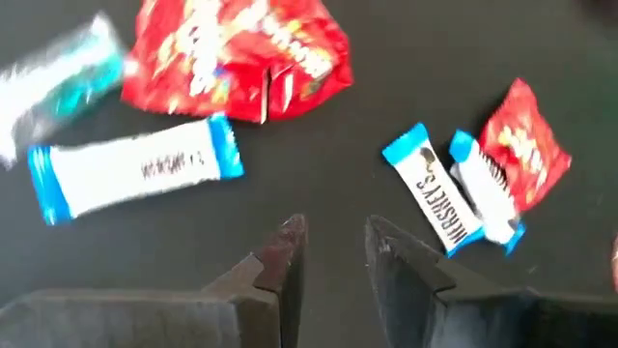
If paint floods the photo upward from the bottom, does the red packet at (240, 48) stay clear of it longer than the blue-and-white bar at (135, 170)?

yes

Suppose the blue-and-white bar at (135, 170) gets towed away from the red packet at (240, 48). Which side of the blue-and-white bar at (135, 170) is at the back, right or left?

right

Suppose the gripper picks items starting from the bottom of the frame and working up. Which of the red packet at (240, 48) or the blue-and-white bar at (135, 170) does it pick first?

the blue-and-white bar

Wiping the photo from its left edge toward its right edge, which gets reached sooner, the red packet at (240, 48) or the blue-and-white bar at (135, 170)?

the blue-and-white bar

